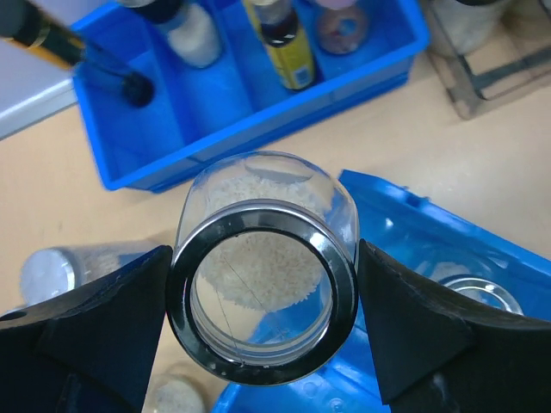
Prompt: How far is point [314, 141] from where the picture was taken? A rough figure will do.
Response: Roughly 39 cm

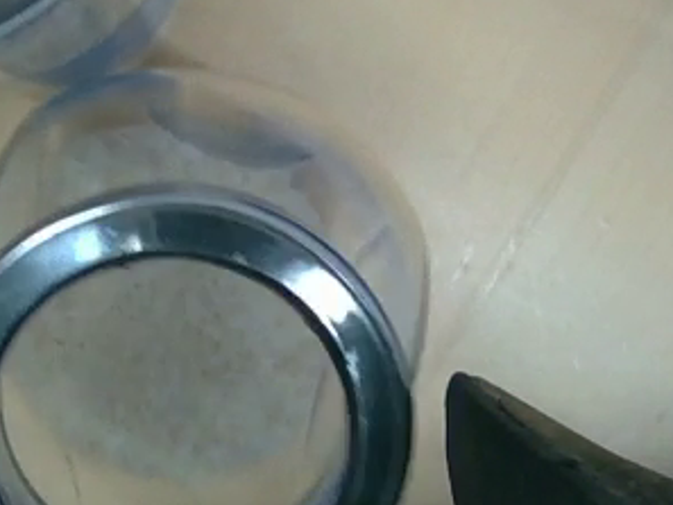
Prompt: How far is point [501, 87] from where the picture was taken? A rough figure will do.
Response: Roughly 23 cm

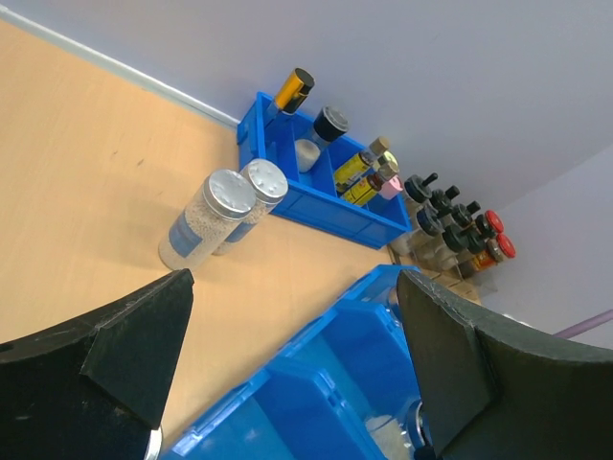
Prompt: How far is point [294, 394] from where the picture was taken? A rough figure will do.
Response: Roughly 41 cm

